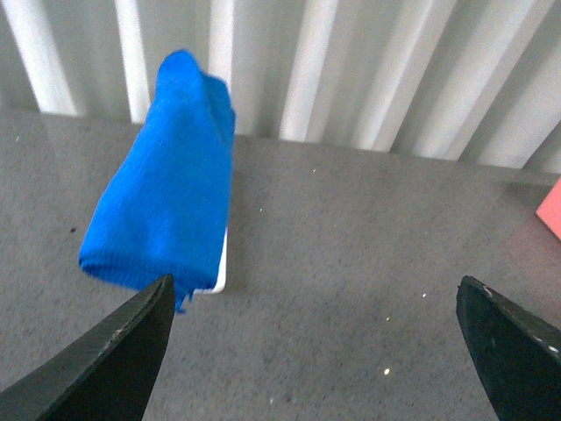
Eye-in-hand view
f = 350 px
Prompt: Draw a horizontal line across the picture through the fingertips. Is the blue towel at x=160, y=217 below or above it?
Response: above

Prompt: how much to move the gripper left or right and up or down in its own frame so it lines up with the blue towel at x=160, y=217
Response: 10.7 centimetres left, 7.5 centimetres down

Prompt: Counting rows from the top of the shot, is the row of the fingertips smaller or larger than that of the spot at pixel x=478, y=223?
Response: larger

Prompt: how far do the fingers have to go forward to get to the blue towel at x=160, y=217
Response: 17.1 centimetres

